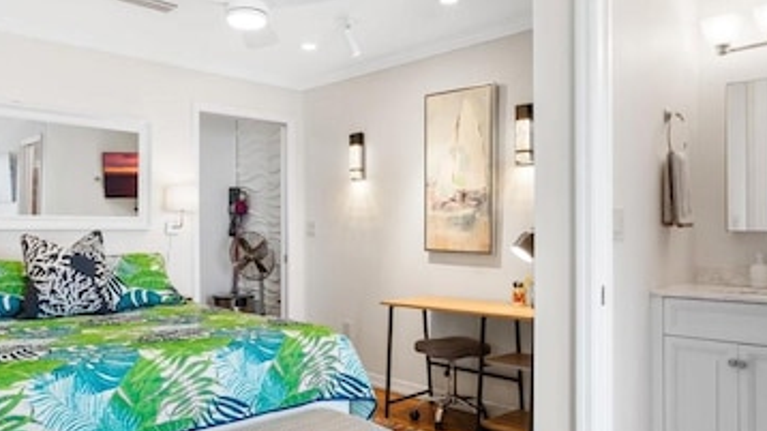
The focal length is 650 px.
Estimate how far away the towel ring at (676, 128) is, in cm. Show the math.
Edge pixels: (674, 110), (676, 151)
True size ≈ 19.3 cm
Apparent size = √((676 − 674)² + (151 − 110)²) = 41 px
Depth = focal length × true size / apparent size = 650 × 19.3 / 41 = 306.0 cm
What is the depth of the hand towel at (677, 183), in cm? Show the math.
Edge pixels: (677, 150), (677, 227)
True size ≈ 35.2 cm
Apparent size = 227 − 150 = 77 px
Depth = focal length × true size / apparent size = 650 × 35.2 / 77 = 297.1 cm
